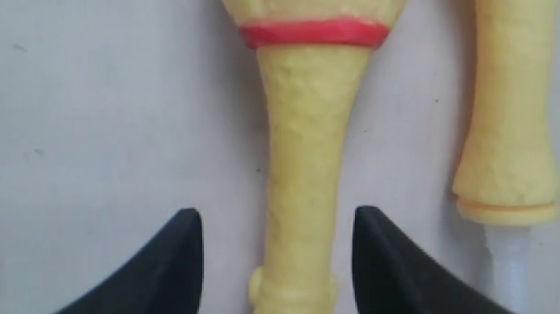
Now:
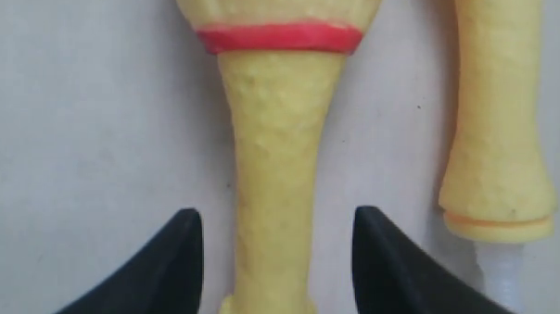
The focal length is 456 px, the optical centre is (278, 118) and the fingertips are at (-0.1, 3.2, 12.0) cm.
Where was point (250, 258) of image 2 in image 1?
[281, 231]
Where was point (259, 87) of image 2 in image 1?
[295, 77]
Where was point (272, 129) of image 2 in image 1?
[305, 115]
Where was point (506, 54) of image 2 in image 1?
[522, 50]
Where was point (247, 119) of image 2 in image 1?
[282, 106]
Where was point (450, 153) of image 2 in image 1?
[464, 143]
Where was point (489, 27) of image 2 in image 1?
[506, 25]
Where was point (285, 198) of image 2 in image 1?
[315, 178]
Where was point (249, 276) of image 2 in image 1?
[280, 246]
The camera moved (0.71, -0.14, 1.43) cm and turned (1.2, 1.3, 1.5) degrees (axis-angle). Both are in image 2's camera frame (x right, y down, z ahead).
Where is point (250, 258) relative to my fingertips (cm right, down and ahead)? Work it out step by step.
Same point in image 1: (281, 231)
Lens distortion: small
Without the rotation = (281, 231) rotated by (-1.2, -1.3, -1.5) degrees = (274, 241)
Parallax in x = 274 - 250 = 24 px
Pixels from centre = 274 - 278 = -4 px
Depth = (focal length * move right - pixels from centre * move ahead) / parallax = (456 * 0.71 - (-4) * 1.43) / 24 = (323.76 - (-5.72)) / 24 = 329.48 / 24 = 13.7 cm
Right of the camera = (x - centre x) * depth / focal length = (250 - 278) * 13.7 / 456 = -0.8 cm
Down from the camera = (y - centre y) * depth / focal length = (258 - 118) * 13.7 / 456 = 4.2 cm
Offset = (right, down, depth) - fingertips = (-0.8, 4.2, 13.7) - (-0.1, 3.2, 12.0) = (-0.7, 1.0, 1.7) cm
Would closing now pinch that exact spot? maybe
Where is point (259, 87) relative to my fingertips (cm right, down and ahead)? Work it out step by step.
Same point in image 1: (295, 77)
Lens distortion: small
Without the rotation = (295, 77) rotated by (-1.2, -1.3, -1.5) degrees = (284, 86)
Parallax in x = 284 - 259 = 25 px
Pixels from centre = 284 - 278 = 6 px
Depth = (focal length * move right - pixels from centre * move ahead) / parallax = (456 * 0.71 - 6 * 1.43) / 25 = (323.76 - 8.58) / 25 = 315.18 / 25 = 12.6 cm
Right of the camera = (x - centre x) * depth / focal length = (259 - 278) * 12.6 / 456 = -0.5 cm
Down from the camera = (y - centre y) * depth / focal length = (87 - 118) * 12.6 / 456 = -0.9 cm
Offset = (right, down, depth) - fingertips = (-0.5, -0.9, 12.6) - (-0.1, 3.2, 12.0) = (-0.4, -4.1, 0.6) cm
Would closing now pinch that exact spot? no
